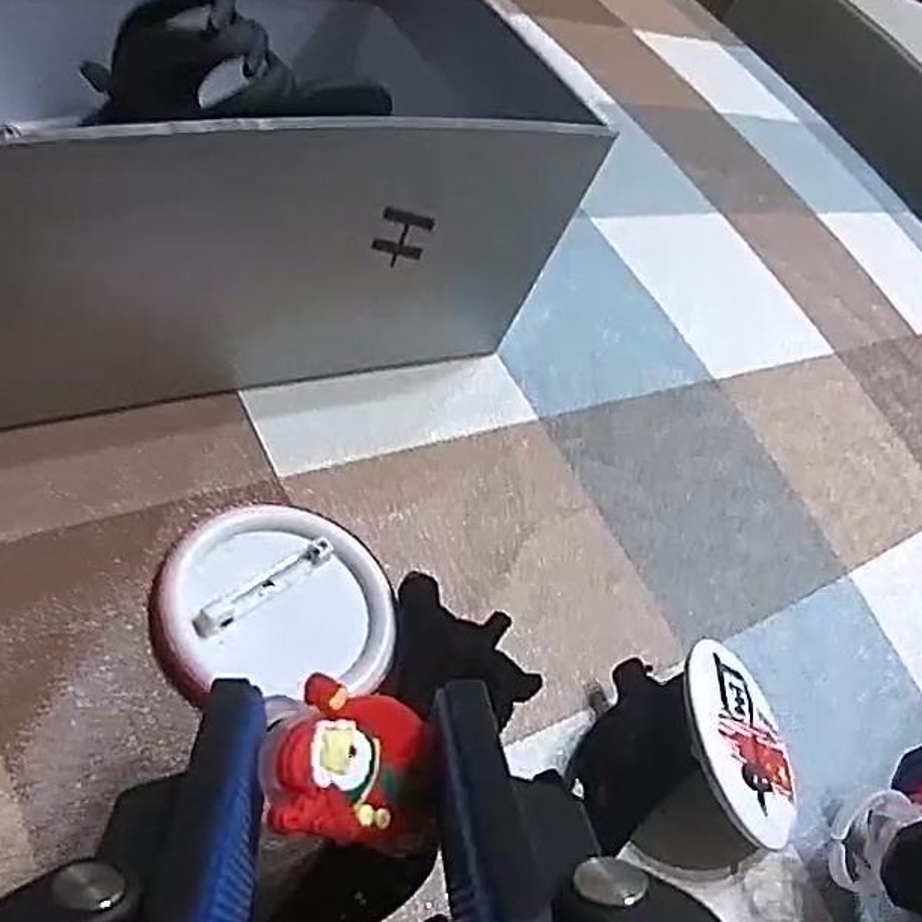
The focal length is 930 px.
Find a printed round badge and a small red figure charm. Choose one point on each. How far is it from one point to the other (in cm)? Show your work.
Printed round badge: at (735, 734), depth ≈ 14.8 cm
Small red figure charm: at (349, 768), depth ≈ 10.9 cm
Gap in the image plane ≈ 6.8 cm
Depth gap = 14.8 − 10.9 = 3.9 cm
Straight-line distance = √(gap in the image plane² + depth gap²) = √(6.8² + 3.9²) = 7.8 cm
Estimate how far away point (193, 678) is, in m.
0.144
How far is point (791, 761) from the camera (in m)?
0.170
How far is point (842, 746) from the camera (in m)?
0.175
